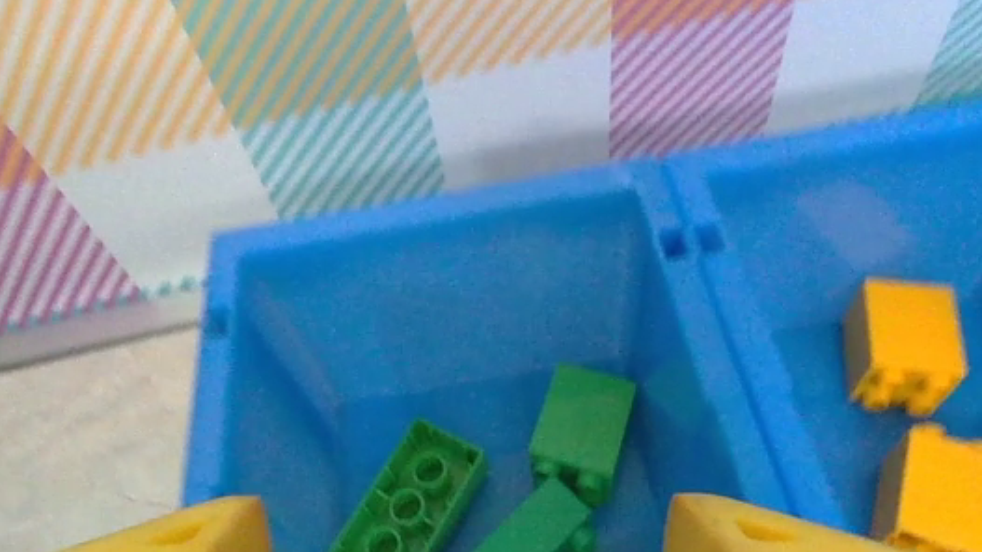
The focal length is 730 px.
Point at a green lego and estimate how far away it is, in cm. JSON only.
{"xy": [401, 526], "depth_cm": 27.2}
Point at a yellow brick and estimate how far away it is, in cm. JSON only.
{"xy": [902, 331], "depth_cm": 27.5}
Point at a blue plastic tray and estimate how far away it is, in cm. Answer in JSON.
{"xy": [943, 196], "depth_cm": 25.6}
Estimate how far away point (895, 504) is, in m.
0.245
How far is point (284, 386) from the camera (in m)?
0.261
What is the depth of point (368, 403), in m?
0.319
